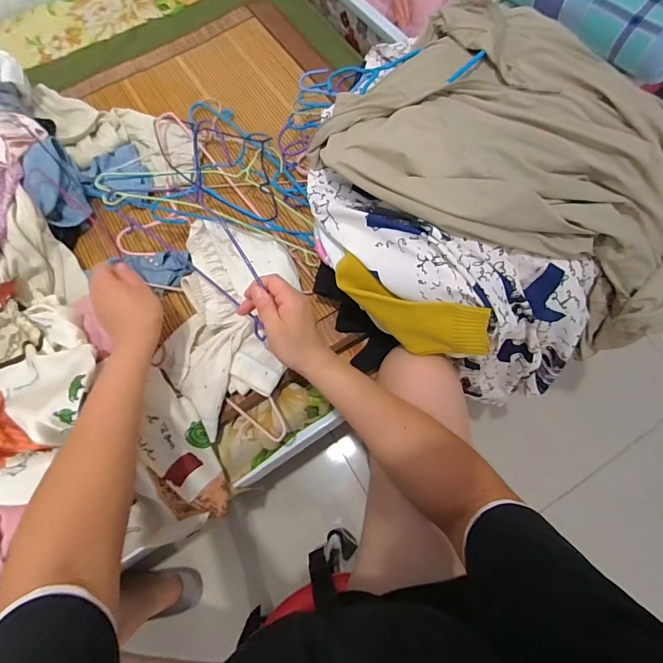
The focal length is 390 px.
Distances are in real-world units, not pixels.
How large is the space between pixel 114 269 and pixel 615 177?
59.9cm

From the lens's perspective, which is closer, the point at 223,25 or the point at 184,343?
the point at 184,343

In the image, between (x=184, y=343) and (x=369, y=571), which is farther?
(x=184, y=343)

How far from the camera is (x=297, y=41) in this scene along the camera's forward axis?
808 millimetres

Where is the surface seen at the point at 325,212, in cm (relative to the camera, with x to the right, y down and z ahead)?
(-0.7, -15.8, 50.3)

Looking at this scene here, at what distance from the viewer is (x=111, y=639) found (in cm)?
30.2

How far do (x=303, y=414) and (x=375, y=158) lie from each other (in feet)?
1.23

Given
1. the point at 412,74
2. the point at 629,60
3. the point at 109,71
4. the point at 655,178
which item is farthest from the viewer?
the point at 109,71

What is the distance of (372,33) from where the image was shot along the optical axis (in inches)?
31.71

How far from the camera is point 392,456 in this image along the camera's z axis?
1.401 feet

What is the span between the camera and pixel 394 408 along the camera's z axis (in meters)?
0.44

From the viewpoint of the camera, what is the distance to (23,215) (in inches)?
23.89

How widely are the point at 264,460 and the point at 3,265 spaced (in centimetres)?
48.9

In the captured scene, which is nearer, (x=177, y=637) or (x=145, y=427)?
(x=145, y=427)

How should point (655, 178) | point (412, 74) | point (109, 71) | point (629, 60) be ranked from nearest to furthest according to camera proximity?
1. point (655, 178)
2. point (412, 74)
3. point (629, 60)
4. point (109, 71)

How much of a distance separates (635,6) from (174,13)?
1.00m

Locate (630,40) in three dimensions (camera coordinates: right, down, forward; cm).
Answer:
(60.6, -58.9, 74.2)

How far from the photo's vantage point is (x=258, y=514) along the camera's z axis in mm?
923

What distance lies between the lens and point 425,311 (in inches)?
17.88

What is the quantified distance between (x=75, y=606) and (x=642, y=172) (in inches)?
26.08

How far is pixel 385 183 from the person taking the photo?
46.1 centimetres

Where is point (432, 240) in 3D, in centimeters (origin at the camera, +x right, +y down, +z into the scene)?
(11.8, -10.6, 44.4)

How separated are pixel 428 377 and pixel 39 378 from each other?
480 mm
